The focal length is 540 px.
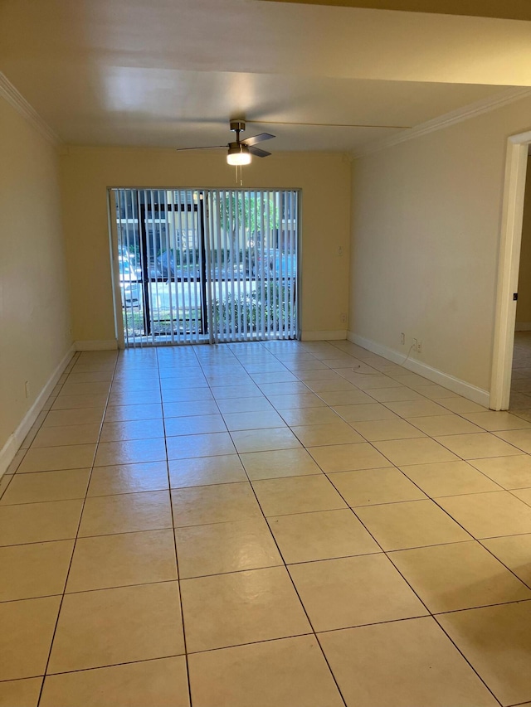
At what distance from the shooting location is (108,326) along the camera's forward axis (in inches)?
273

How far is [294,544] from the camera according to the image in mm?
2484

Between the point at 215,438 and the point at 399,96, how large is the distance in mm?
3008

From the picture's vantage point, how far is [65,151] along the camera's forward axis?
638 cm

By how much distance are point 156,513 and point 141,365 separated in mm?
3459

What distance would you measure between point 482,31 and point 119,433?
10.7 ft

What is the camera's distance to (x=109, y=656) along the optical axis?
183 cm

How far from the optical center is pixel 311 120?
16.6 ft

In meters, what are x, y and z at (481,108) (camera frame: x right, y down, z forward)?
(1.73, -1.96, 4.31)

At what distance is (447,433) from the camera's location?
12.9 ft

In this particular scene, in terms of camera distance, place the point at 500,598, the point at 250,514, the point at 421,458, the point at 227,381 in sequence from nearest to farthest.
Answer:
the point at 500,598 < the point at 250,514 < the point at 421,458 < the point at 227,381

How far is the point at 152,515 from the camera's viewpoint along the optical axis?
277 cm

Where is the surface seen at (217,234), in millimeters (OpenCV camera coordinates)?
(-628, -1573, 7086)

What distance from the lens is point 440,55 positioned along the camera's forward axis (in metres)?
2.63

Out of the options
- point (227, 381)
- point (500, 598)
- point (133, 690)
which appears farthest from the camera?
point (227, 381)

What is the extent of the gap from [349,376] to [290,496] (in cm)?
273

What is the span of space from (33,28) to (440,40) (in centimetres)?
179

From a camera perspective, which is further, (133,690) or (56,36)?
(56,36)

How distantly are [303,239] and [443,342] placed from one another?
9.27 ft

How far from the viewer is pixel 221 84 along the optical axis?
12.7ft

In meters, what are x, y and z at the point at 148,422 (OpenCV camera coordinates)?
(-0.91, 0.54, 4.18)

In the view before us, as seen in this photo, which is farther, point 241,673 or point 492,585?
point 492,585

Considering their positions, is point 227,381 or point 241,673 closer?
point 241,673
